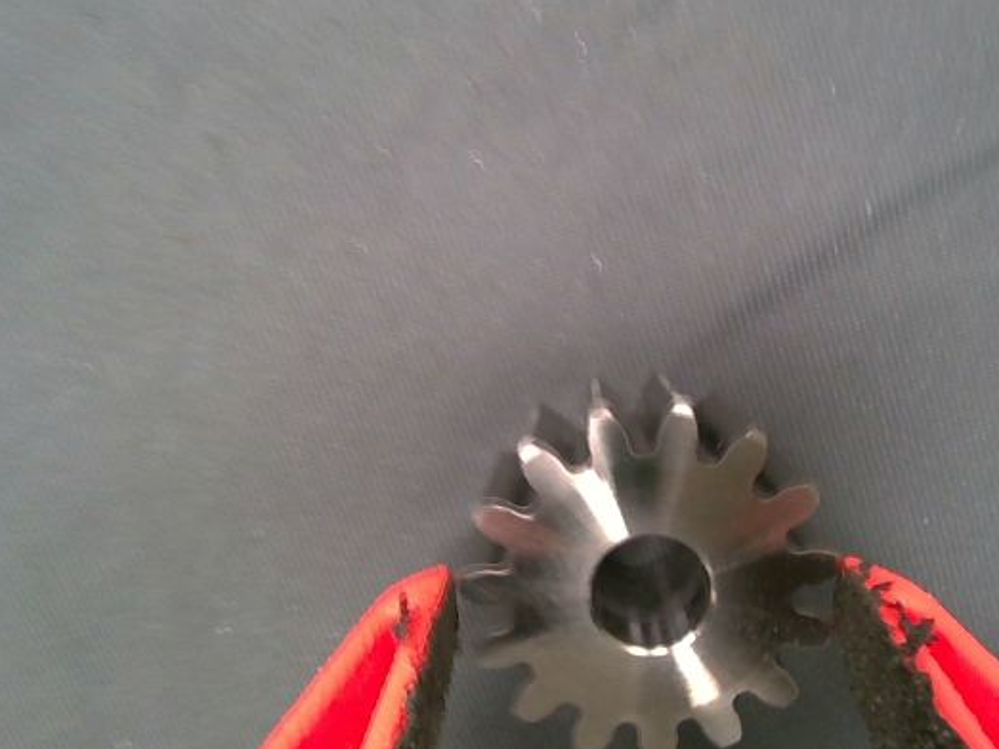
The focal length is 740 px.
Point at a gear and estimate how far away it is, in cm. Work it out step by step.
Location: (675, 618)
Opposite edges: (488, 501), (777, 645)
Size in pixels = √((777 − 488)² + (645 − 501)²) = 323 px
True size ≈ 4.3 cm
Depth = focal length × true size ÷ size in pixels = 740 × 4.3 ÷ 323 = 9.9 cm
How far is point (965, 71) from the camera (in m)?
0.115
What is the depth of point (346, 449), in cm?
12.2
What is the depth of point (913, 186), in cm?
11.8
